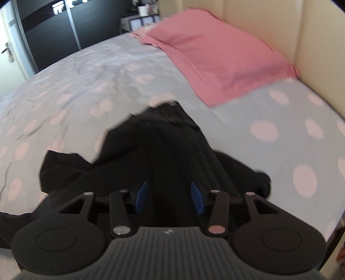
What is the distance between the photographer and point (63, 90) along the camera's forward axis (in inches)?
22.71

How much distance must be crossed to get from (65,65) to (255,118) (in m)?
1.20

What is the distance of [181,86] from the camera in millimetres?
464

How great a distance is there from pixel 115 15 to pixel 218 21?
1.86 m

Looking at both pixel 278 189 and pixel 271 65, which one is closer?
pixel 278 189

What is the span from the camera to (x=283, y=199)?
0.22 m

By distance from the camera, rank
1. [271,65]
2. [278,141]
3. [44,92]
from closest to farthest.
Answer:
[278,141], [271,65], [44,92]

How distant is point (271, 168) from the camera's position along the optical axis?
265 millimetres

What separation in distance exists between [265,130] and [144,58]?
593mm

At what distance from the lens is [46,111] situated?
0.48 metres

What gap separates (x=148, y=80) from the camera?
0.51m

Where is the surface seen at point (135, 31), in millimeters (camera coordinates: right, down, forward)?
(-279, -920, 1045)

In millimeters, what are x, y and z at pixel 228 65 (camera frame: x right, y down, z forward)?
(179, -242, 431)

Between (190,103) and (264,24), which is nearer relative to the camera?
(190,103)

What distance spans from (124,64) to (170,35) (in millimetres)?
260

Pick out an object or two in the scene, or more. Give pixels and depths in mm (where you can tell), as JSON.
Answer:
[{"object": "garment", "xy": [164, 146]}, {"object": "pink pillow", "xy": [215, 54], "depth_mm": 464}]

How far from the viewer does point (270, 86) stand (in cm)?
43.8

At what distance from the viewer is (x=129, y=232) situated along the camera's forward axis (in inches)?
2.19
